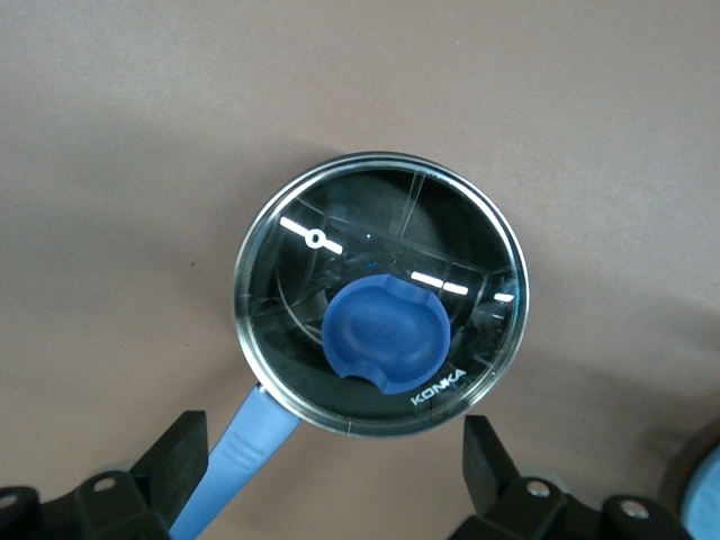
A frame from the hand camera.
To pick up the lid located at x=380, y=278, how wide is it across?
Approximately 17.2 cm
What depth does the camera see the lid located at x=380, y=278 at?
Approximately 20.8 cm
